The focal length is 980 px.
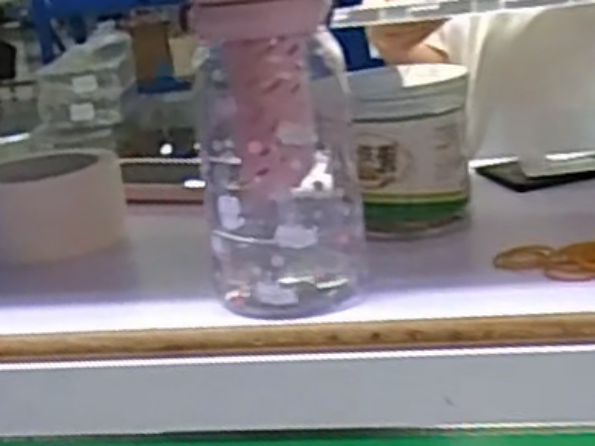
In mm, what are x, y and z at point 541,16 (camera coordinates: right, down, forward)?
(271, -229, 1086)

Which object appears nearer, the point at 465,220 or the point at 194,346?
the point at 194,346

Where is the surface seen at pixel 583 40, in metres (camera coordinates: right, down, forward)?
(0.318, -0.203, 1.091)

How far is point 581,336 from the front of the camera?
1.458ft

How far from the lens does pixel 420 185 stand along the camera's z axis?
562mm

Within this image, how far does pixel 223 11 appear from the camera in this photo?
1.488 ft

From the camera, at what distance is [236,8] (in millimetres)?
454

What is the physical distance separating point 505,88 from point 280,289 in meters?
0.73

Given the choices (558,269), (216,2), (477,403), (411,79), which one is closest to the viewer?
(216,2)

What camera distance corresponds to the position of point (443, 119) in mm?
558

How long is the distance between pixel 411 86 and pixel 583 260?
139mm

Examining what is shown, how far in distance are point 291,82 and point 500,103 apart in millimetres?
721

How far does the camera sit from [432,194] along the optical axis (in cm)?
56.7

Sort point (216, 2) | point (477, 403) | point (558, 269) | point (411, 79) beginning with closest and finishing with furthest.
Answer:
point (216, 2)
point (558, 269)
point (411, 79)
point (477, 403)

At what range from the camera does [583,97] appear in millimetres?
1117

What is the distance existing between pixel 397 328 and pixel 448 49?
0.80 m

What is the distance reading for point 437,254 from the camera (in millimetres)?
577

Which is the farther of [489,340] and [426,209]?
[426,209]

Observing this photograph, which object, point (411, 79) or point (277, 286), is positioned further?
point (411, 79)

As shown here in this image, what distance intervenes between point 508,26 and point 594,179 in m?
0.48

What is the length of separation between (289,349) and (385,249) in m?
0.12

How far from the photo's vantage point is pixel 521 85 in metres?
1.12

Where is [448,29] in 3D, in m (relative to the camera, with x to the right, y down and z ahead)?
(0.179, -0.230, 1.166)
